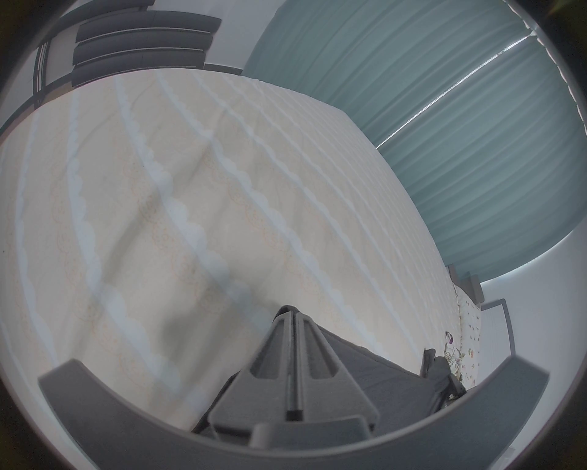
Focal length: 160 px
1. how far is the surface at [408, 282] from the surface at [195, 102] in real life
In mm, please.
557 mm
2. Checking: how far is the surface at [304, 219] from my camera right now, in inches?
7.6 in
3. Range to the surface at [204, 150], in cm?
15.4 cm
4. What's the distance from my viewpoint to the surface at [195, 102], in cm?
18.0 cm
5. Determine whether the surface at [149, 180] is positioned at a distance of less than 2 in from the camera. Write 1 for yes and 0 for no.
0
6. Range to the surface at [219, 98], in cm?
21.4 cm
